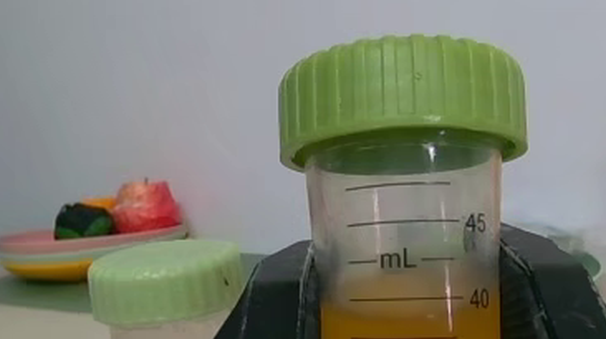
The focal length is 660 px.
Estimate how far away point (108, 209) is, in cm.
71.7
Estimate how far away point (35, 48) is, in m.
0.812
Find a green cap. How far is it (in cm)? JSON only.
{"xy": [394, 81], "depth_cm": 7.7}
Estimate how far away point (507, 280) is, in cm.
8.5
